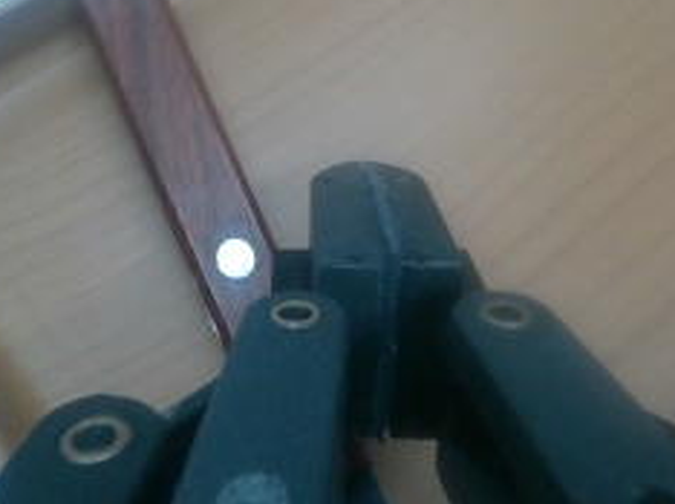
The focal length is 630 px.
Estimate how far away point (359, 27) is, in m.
0.133
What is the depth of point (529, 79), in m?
0.132
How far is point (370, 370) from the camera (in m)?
0.082
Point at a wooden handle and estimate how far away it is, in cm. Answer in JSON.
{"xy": [180, 151], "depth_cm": 9.6}
